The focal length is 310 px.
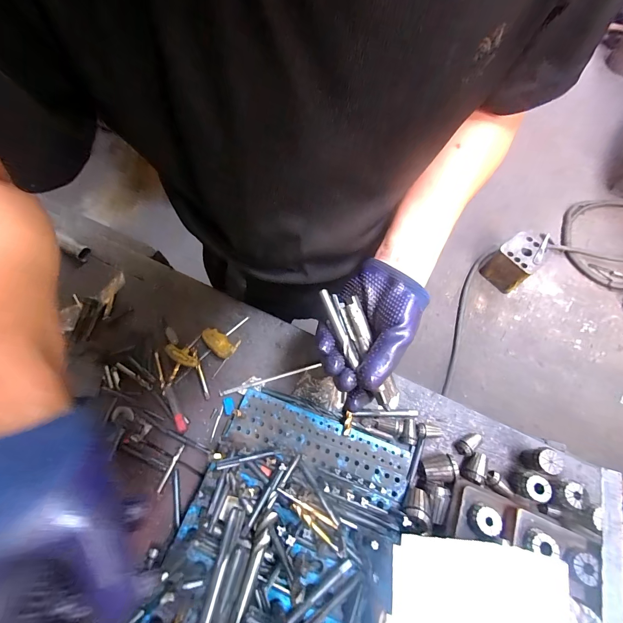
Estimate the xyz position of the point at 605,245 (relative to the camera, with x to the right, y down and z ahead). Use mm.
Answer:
(1466, -327, 1592)

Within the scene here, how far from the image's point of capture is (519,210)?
1.646 m

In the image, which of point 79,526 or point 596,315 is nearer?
point 79,526

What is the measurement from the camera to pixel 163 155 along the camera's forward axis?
0.833ft

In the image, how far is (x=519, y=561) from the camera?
1.052 feet

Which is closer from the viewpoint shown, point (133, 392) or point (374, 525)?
point (374, 525)

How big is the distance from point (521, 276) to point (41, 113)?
151.9cm

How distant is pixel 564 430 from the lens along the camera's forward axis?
1.114 meters

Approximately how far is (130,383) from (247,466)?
211 mm

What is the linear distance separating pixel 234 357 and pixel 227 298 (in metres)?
0.100

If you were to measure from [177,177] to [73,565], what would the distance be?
0.912 ft

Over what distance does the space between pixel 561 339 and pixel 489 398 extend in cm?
45.4

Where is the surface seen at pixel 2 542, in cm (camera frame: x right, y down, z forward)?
(-14.3, 10.6, 14.2)

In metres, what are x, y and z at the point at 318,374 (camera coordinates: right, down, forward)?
(0.010, 0.093, 0.464)

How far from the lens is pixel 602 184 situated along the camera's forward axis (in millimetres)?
1688

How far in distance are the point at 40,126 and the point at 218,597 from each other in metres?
0.426

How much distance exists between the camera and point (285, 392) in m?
0.451

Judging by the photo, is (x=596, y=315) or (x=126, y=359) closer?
(x=126, y=359)

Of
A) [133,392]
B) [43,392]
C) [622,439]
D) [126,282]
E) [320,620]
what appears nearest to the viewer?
[43,392]

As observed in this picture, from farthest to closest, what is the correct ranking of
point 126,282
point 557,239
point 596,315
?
point 557,239
point 596,315
point 126,282

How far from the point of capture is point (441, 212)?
344 millimetres

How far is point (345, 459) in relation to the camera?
0.399 metres

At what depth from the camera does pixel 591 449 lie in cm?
106.0
